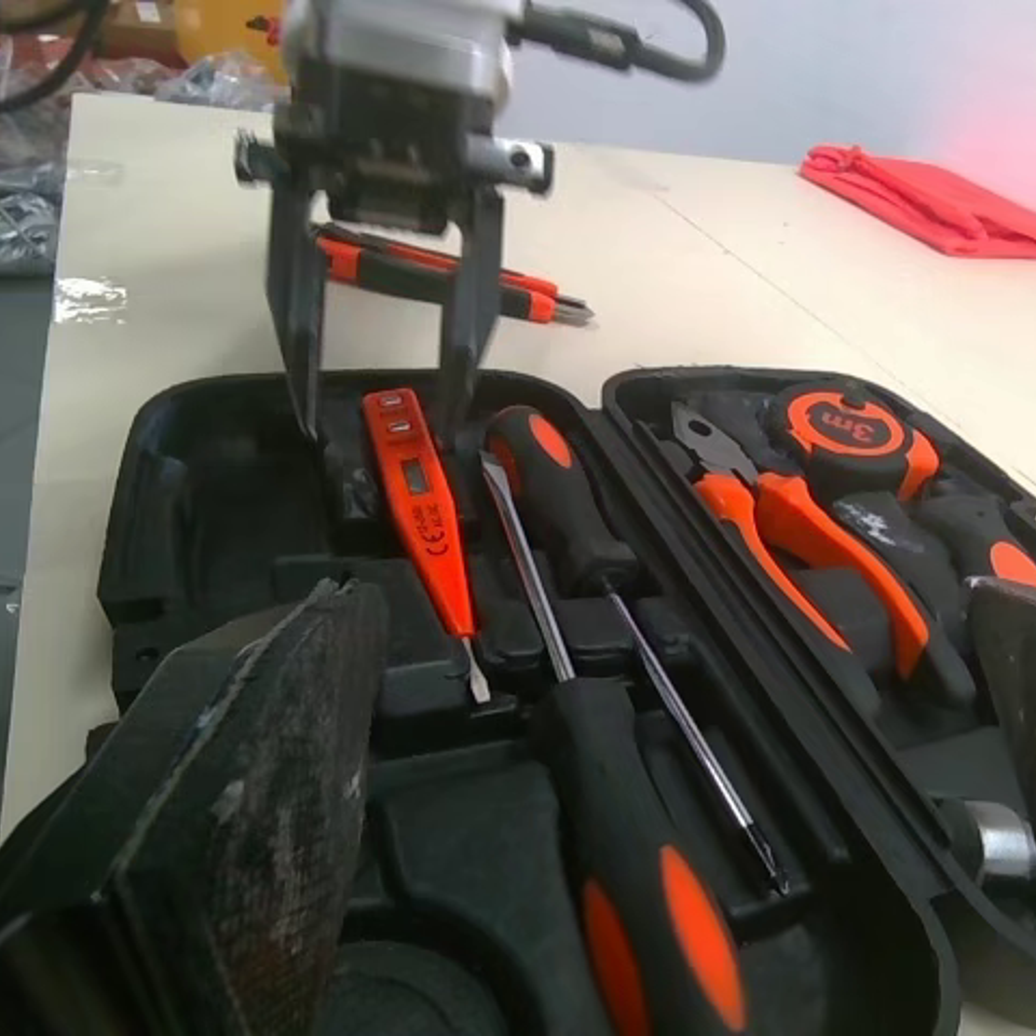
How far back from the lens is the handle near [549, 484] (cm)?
26.4 cm.
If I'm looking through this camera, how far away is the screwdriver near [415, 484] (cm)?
25.0 cm.
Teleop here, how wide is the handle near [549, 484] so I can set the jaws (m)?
0.022 m.
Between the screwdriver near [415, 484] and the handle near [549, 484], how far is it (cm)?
4.1 cm.
